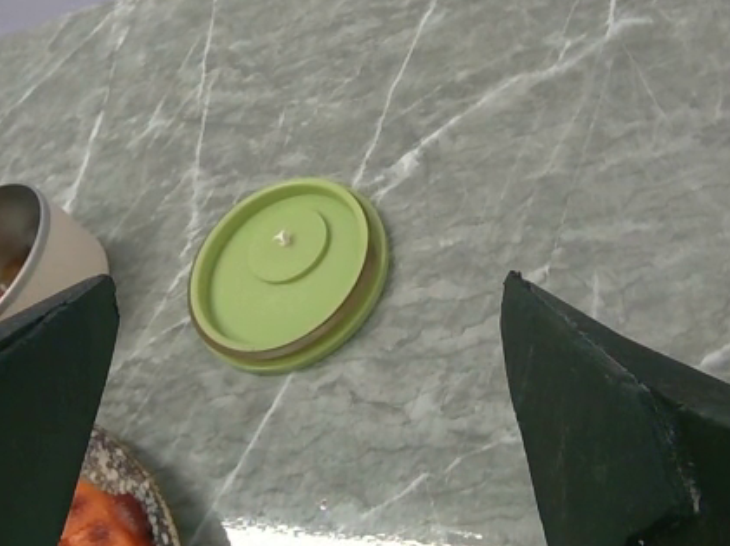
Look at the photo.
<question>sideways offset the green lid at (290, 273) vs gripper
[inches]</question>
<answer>0.6 inches to the left</answer>
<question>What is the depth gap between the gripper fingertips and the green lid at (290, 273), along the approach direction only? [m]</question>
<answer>about 0.119 metres</answer>
